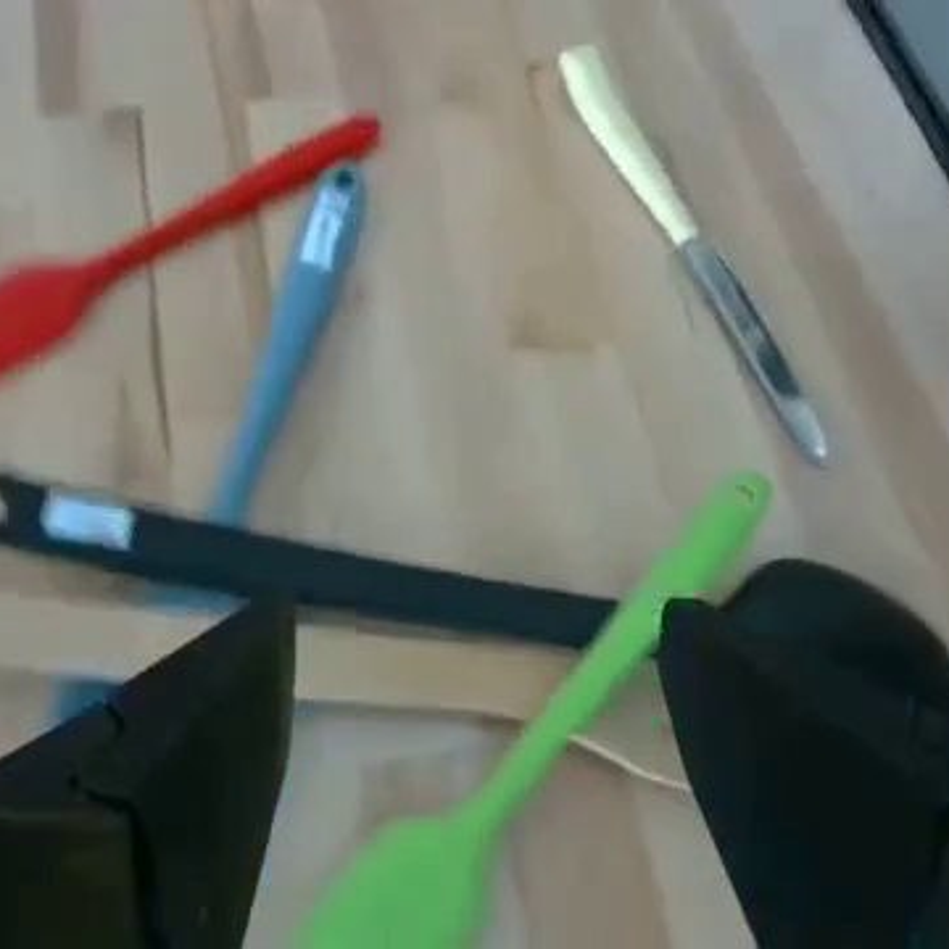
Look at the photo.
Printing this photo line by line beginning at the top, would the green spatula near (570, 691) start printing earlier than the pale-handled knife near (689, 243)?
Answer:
no
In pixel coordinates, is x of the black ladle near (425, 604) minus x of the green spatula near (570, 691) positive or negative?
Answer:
negative
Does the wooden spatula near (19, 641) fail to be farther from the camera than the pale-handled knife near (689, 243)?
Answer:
yes
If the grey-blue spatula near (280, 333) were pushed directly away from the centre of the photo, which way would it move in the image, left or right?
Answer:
left
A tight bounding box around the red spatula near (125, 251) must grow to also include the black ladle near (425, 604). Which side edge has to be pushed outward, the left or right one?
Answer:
right
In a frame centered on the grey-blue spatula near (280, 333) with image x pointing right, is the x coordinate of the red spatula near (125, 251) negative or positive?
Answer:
negative
